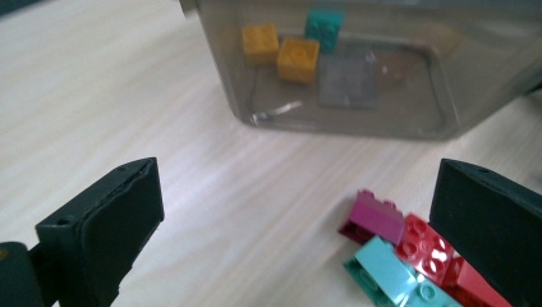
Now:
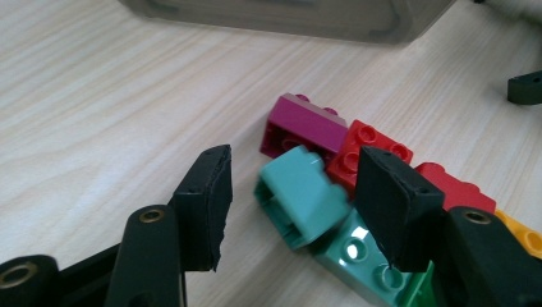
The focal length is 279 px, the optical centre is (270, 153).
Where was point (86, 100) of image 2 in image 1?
[217, 190]
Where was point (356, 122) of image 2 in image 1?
[411, 215]
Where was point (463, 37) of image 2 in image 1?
[504, 129]
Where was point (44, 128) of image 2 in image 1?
[193, 211]
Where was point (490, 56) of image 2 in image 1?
[530, 147]
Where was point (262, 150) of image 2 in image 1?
[340, 231]
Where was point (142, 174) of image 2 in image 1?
[257, 246]
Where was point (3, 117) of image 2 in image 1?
[169, 202]
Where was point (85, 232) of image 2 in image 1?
[224, 286]
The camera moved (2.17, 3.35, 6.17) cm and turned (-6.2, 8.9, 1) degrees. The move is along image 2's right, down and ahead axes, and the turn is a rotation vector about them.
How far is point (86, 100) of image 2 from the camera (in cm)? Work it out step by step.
In image 1: (217, 190)
Lens distortion: small
Without the rotation = (217, 190) rotated by (6.2, -8.9, -1) degrees = (171, 162)
Parallax in x = 171 − 86 = 85 px
Pixels from centre = 171 − 270 = -99 px
Depth = (focal length × move right − pixels from centre × move ahead) ÷ parallax = (279 × 2.17 − (-99) × 6.17) ÷ 85 = (605.43 − (-610.83)) ÷ 85 = 1216.26 ÷ 85 = 14.3 cm
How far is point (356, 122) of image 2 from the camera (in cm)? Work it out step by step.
In image 1: (411, 215)
Lens distortion: small
Without the rotation = (411, 215) rotated by (6.2, -8.9, -1) degrees = (359, 179)
Parallax in y = 179 − 122 = 57 px
Pixels from centre = 179 − 153 = 26 px
Depth = (focal length × move down − pixels from centre × move ahead) ÷ parallax = (279 × 3.35 − 26 × 6.17) ÷ 57 = (934.65 − 160.42) ÷ 57 = 774.23 ÷ 57 = 13.6 cm
